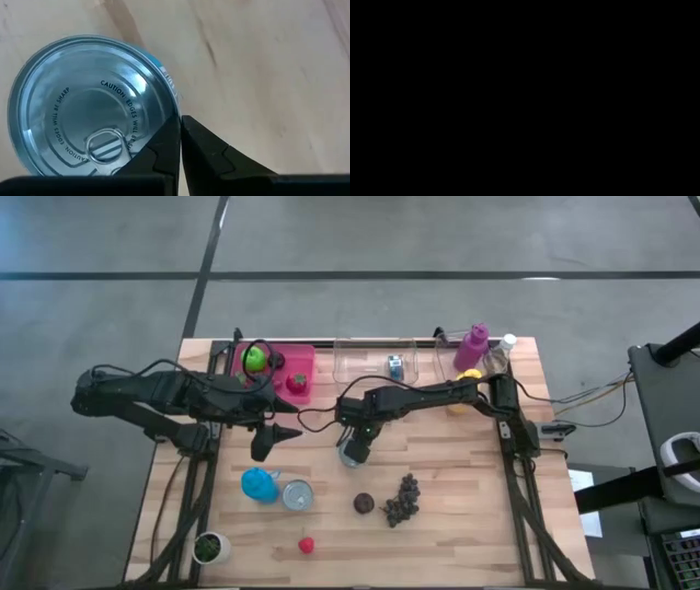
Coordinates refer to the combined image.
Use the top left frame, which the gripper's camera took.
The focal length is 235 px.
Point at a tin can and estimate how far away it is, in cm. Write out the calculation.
Pixel: (93, 115)
Endpoints: (8, 106), (174, 106)
Size in pixels = 174 - 8 = 166 px
True size ≈ 8.5 cm
Distance from the camera = focal length × true size / size in pixels = 235 × 8.5 / 166 = 12.0 cm
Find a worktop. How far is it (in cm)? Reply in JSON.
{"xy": [271, 48], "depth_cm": 12.7}
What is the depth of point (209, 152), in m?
0.071
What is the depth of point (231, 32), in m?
0.129
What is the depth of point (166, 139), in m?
0.080
